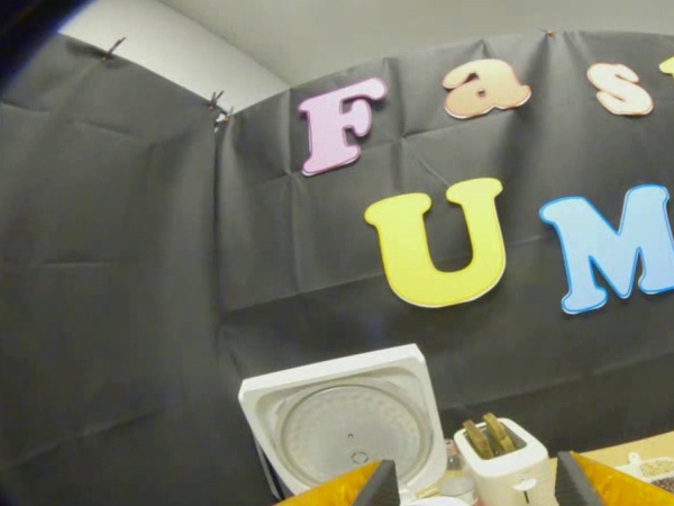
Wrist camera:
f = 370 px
In this picture, how far from the camera is the toaster at pixel <513, 475>? Around 40.6 centimetres
Where along the depth axis is the spot at <500, 136>, counting from the camera? Around 87.2 centimetres
How far is the spot at <617, 462> from me, looking through this camera? Around 42.6 centimetres
